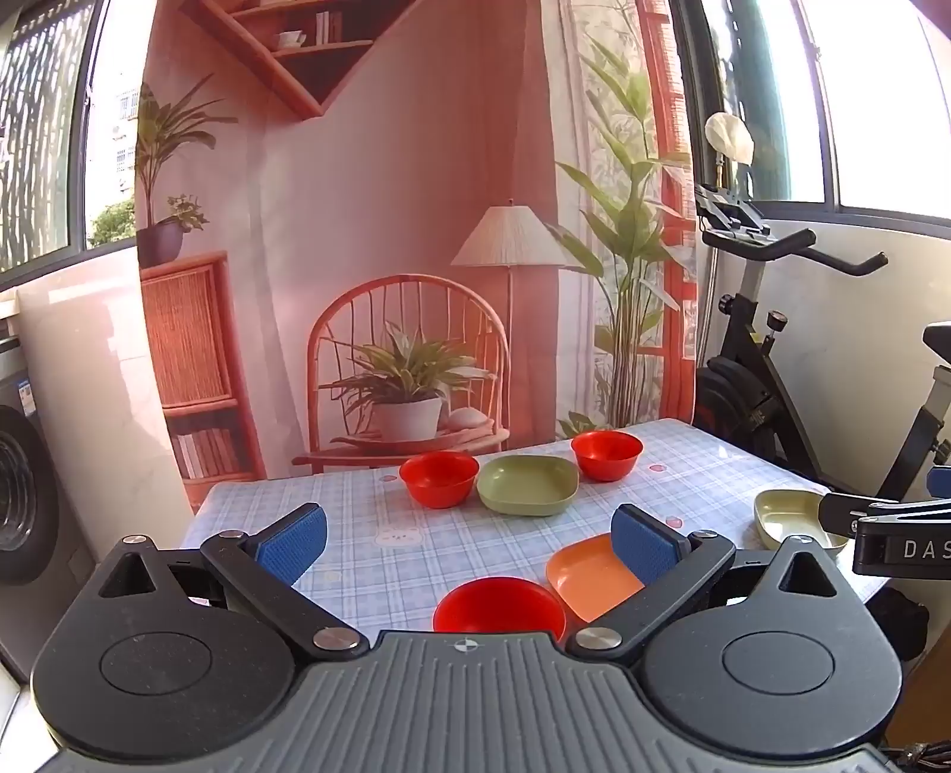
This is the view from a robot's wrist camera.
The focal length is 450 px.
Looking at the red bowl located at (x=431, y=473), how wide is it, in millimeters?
Approximately 101 millimeters.
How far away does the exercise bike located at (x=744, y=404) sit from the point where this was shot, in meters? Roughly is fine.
Roughly 0.92 meters from the viewpoint.
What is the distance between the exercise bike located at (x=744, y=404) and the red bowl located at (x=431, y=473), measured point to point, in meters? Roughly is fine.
Roughly 0.77 meters.
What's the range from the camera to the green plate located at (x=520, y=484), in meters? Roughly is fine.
Roughly 0.64 meters.
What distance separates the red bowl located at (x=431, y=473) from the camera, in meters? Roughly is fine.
About 0.65 meters.
